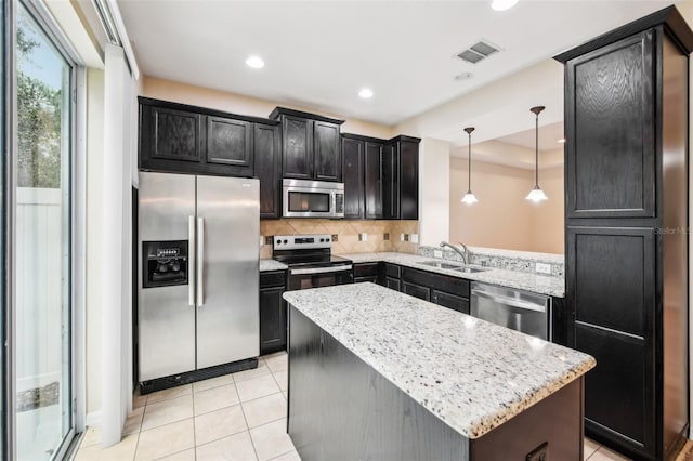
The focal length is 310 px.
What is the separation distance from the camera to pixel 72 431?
6.46 feet

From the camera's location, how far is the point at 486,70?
2928 mm

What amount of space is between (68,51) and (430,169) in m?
3.67

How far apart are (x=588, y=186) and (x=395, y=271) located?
2128 millimetres

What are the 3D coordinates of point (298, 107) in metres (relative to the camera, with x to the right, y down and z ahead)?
(-0.61, -1.55, 3.88)

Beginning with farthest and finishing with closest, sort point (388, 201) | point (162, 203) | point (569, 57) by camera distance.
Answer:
point (388, 201), point (162, 203), point (569, 57)

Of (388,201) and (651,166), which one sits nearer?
(651,166)

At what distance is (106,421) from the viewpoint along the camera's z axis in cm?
191

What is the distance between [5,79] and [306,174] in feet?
8.59

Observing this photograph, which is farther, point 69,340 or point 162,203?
point 162,203

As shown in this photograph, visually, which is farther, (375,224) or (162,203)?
(375,224)

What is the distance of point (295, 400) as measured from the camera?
5.88 feet

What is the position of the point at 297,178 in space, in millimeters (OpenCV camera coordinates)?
(-567, -604, 3547)

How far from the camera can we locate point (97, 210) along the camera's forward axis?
2.08 m

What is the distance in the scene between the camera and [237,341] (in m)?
2.85

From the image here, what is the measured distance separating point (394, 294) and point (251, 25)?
219cm

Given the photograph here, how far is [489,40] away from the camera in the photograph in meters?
2.44

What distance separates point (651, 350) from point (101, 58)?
3697 millimetres

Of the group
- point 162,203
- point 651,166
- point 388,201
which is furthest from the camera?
point 388,201

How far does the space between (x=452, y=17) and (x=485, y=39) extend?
42 cm

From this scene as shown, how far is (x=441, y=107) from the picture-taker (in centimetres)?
384

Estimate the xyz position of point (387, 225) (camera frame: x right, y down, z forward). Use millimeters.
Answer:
(632, -76, 4797)

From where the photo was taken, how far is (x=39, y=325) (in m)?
1.64
